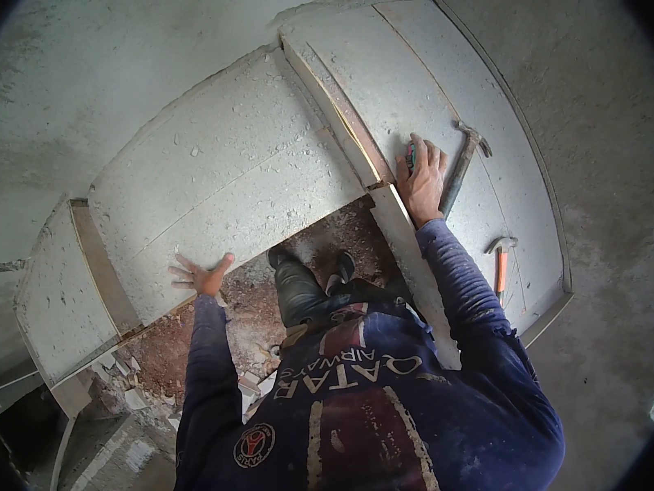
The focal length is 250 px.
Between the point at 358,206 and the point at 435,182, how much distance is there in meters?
0.911

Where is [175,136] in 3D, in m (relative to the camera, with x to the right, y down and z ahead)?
(-0.417, -0.302, 0.554)

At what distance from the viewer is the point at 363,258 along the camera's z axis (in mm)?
1396

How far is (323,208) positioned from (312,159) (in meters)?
0.124

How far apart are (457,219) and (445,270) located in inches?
6.91

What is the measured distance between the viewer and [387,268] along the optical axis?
4.576 feet

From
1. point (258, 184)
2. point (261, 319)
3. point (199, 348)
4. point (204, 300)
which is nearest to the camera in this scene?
point (199, 348)

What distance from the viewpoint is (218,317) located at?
502 mm

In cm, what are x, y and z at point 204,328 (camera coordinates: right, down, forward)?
(-24.2, 16.5, 43.5)

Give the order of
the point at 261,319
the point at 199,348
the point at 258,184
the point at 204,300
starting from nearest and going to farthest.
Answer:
1. the point at 199,348
2. the point at 204,300
3. the point at 258,184
4. the point at 261,319

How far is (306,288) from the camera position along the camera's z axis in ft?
2.427

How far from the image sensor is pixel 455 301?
1.231 feet

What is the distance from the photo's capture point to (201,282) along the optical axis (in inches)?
20.95

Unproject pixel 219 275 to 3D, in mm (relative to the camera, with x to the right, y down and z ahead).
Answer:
(-257, 71, 558)

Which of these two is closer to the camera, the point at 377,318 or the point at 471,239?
the point at 377,318

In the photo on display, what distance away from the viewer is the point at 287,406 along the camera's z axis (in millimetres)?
226

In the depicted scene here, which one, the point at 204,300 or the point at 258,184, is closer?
the point at 204,300

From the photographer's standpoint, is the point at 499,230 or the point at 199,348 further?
the point at 499,230

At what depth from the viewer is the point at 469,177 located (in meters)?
0.500

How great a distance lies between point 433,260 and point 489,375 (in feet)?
0.806

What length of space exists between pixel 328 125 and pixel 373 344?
50.5 cm

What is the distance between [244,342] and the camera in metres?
1.431

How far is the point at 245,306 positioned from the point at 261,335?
208 mm
